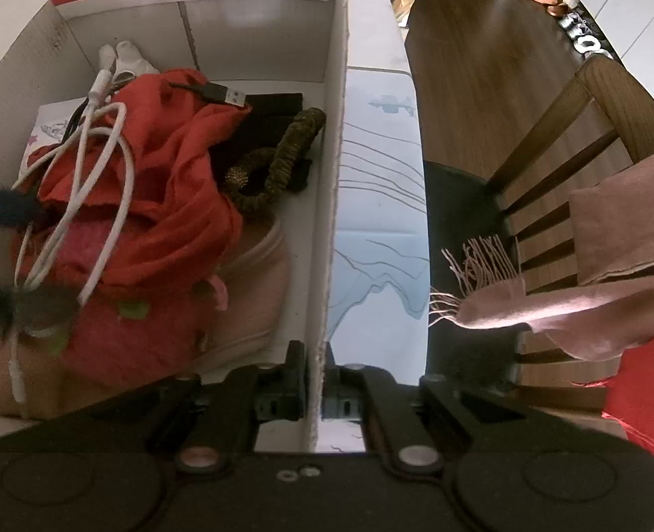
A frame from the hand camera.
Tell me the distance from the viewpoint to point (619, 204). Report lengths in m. around 0.33 meters
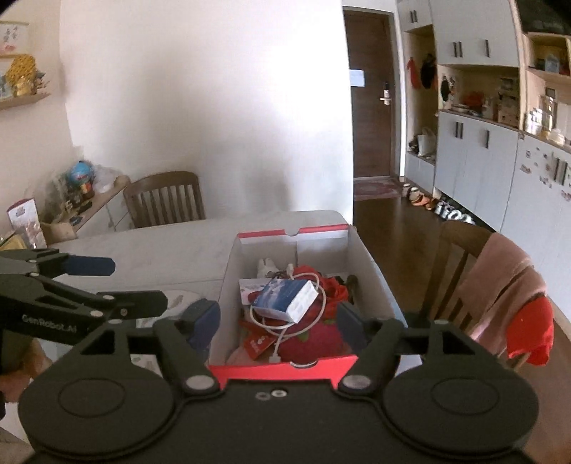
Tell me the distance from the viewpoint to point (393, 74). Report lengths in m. around 2.43 meters
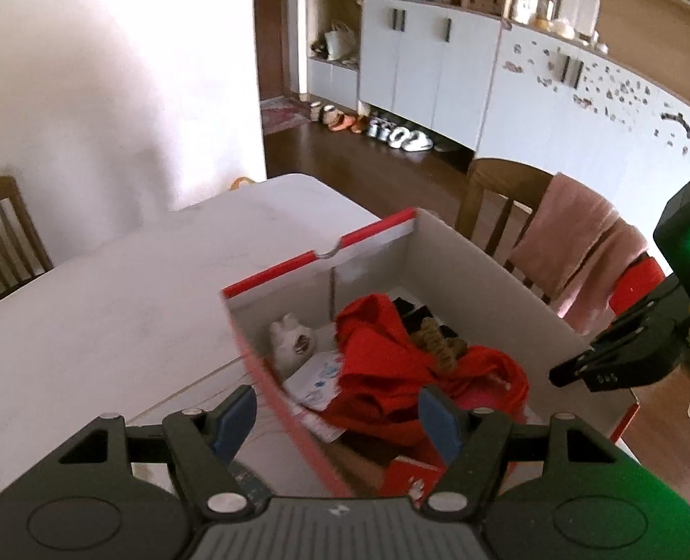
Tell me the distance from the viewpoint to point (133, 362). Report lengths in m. around 0.35 meters
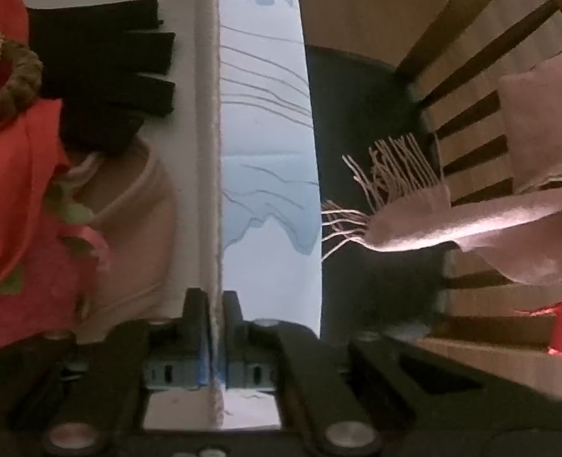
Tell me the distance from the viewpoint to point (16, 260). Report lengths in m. around 0.13 meters
